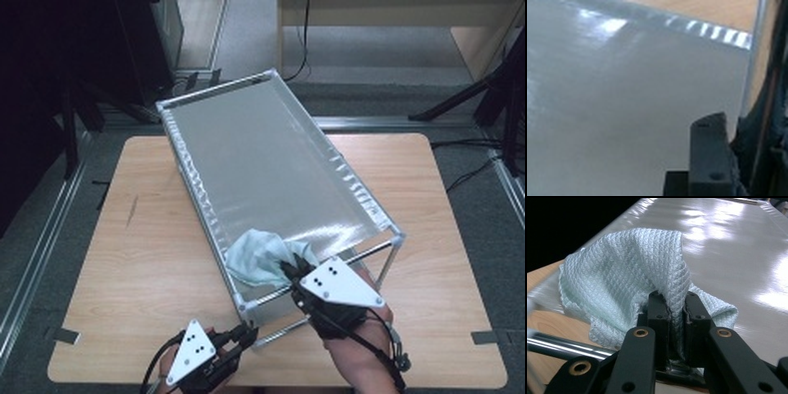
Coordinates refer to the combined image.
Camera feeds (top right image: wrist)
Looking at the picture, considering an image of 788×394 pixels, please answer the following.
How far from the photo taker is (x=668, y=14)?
395 millimetres

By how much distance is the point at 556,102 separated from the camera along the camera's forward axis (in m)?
0.269

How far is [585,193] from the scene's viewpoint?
0.678 feet

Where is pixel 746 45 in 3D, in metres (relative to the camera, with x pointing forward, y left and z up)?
(0.354, -0.076, 0.044)

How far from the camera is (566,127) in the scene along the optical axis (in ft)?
0.818

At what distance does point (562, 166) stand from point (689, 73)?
0.412 feet

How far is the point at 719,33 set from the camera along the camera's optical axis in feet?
1.207

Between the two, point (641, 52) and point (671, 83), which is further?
point (641, 52)

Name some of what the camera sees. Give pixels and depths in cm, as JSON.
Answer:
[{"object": "vertical chrome post", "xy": [786, 29], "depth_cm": 7.8}]

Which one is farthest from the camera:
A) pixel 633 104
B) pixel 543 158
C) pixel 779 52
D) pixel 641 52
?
pixel 641 52

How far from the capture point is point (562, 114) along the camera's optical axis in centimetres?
26.0

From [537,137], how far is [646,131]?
0.061 m

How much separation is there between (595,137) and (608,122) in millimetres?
17

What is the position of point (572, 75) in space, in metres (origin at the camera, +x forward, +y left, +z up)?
(0.296, 0.057, 0.014)

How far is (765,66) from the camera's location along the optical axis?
0.082m

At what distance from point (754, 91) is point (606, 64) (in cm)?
23.4

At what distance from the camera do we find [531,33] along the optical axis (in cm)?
34.6

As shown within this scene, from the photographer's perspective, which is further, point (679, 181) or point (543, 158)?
point (543, 158)
